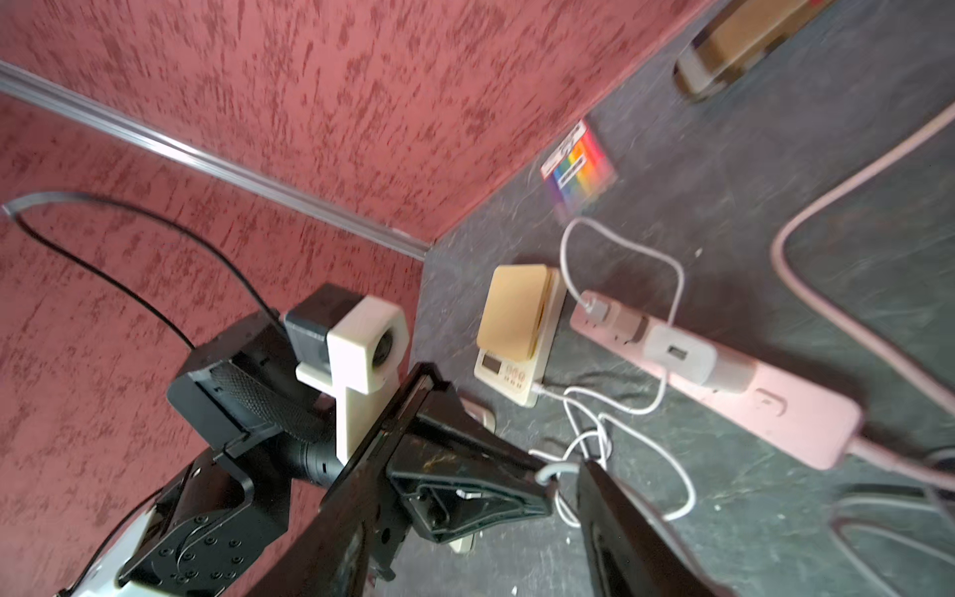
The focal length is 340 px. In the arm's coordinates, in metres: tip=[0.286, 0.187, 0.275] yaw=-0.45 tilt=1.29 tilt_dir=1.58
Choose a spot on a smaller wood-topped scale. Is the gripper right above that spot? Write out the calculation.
Smaller wood-topped scale: pixel (517, 320)
Where the gripper would land: (818, 511)
Error right in the picture ≈ -0.223 m
Error up in the picture ≈ 0.214 m
Picture right, in the arm's axes = (cos(yaw), sin(yaw)) = (cos(-0.45), sin(-0.45)) = (0.900, -0.435)
Picture up, in the arm's axes = (-sin(yaw), cos(yaw)) = (0.435, 0.900)
Move = error right × picture right + error up × picture up = -0.223 × (0.900, -0.435) + 0.214 × (0.435, 0.900) = (-0.108, 0.290) m
Goal = tip + move = (0.286, 0.187) + (-0.108, 0.290) = (0.178, 0.477) m
Length of the move = √((-0.108)² + 0.290²) = 0.309 m
Lined up (within 0.02 m)? 0.309 ≥ 0.02, so no
